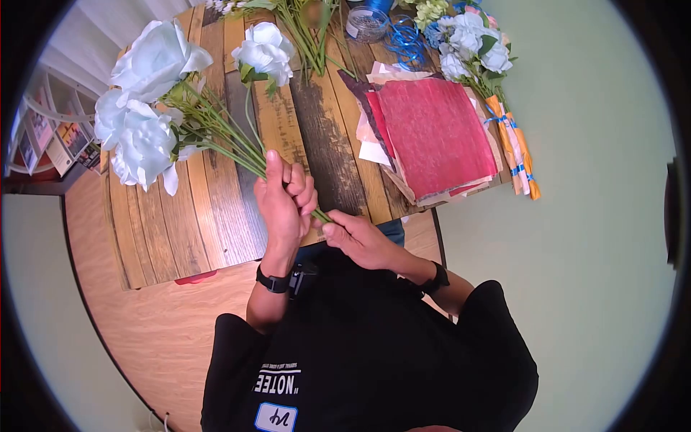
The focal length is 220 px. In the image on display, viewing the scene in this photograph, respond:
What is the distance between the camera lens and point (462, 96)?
1.454 feet

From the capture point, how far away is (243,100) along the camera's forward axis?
378mm

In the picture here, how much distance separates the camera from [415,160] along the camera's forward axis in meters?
0.421

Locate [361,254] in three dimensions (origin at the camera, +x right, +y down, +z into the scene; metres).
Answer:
(0.026, 0.060, 0.322)

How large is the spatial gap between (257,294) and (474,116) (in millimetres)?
612

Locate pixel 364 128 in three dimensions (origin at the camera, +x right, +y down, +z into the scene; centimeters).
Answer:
(4.0, -16.4, 40.8)

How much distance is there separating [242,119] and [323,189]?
8.79 inches

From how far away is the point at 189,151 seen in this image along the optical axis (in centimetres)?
26.8

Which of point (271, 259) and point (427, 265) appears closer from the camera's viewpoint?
point (271, 259)

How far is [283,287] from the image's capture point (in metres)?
0.339

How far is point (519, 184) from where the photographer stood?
47.3 cm

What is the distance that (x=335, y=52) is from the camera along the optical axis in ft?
1.329

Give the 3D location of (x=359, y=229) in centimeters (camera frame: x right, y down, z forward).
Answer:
(2.4, 2.3, 32.2)

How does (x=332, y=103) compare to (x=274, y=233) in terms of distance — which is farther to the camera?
(x=332, y=103)

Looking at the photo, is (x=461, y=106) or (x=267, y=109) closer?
(x=267, y=109)

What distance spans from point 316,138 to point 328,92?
0.352 ft

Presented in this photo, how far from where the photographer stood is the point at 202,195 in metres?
0.367

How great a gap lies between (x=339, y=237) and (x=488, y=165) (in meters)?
0.410

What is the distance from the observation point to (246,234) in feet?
1.259

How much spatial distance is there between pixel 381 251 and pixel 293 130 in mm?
272

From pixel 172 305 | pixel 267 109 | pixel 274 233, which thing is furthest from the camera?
pixel 172 305

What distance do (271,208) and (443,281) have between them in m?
0.310

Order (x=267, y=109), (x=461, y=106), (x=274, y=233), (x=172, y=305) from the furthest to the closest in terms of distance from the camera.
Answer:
(x=172, y=305), (x=461, y=106), (x=267, y=109), (x=274, y=233)
